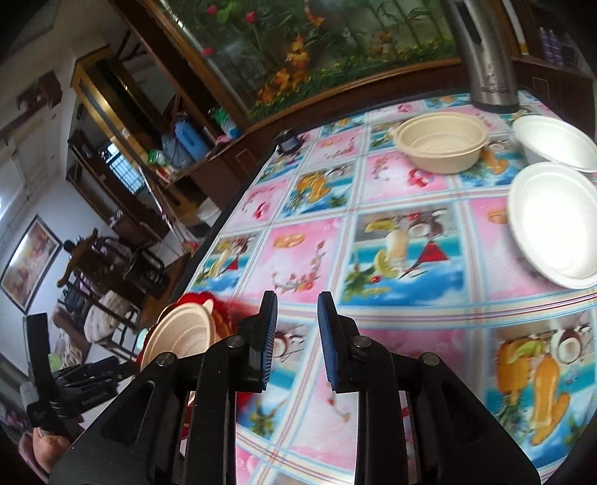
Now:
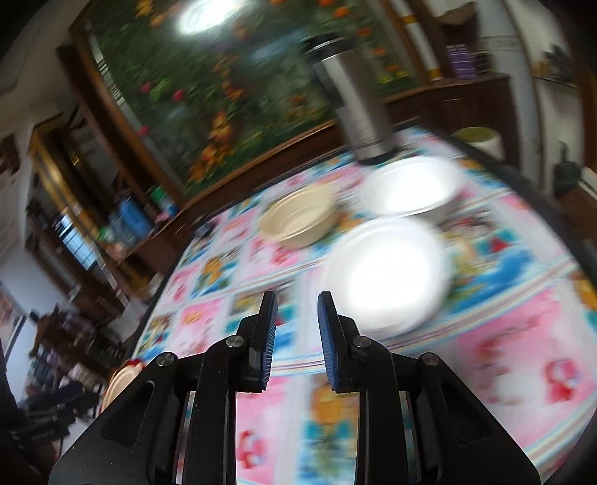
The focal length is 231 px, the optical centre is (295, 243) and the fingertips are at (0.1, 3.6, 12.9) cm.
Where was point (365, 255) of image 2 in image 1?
[541, 197]
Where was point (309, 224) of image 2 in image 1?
[463, 149]
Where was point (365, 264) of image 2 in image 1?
[540, 206]
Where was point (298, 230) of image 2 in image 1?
[449, 152]
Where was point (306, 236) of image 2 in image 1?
[456, 162]
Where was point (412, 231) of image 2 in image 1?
[586, 187]
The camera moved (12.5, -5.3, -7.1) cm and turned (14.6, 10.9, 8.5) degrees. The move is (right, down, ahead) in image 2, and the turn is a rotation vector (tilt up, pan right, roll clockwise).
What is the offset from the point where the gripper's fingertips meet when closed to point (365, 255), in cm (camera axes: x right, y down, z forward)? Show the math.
In image 1: (541, 197)
Lens distortion: too large to triangulate
Estimated depth ≈ 24.4 cm
Right of the camera ≈ 7.7 cm
Down from the camera ≈ 1.3 cm
From the fingertips = (right, down, depth) − fingertips = (7.7, 1.3, 24.4) − (0.1, 3.6, 12.9) = (7.6, -2.3, 11.5) cm
Would the fingertips close on that exact spot? no
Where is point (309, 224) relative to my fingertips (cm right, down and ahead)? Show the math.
In image 1: (463, 149)
Lens distortion: too large to triangulate
Estimated depth ≈ 31.8 cm
Right of the camera = (x − centre x) × depth ÷ focal length = (309 − 295) × 31.8 ÷ 231 = 1.9 cm
Down from the camera = (y − centre y) × depth ÷ focal length = (224 − 243) × 31.8 ÷ 231 = -2.6 cm
From the fingertips = (right, down, depth) − fingertips = (1.9, -2.6, 31.8) − (0.1, 3.6, 12.9) = (1.8, -6.2, 18.9) cm
Would the fingertips close on that exact spot? no
